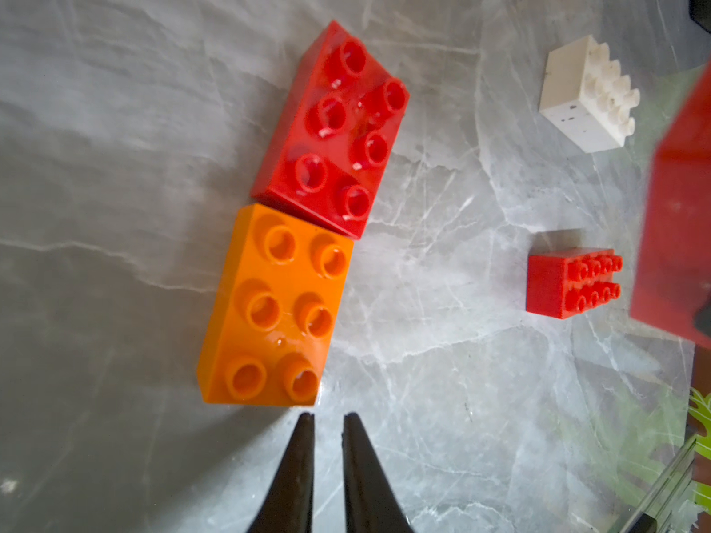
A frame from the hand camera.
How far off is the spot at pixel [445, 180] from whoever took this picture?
140 mm
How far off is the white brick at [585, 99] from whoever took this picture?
167 mm
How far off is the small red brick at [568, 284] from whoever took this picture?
176 mm
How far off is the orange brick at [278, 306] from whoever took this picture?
75 mm
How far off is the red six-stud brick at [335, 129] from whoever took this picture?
80 mm
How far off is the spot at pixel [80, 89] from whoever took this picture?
65 mm
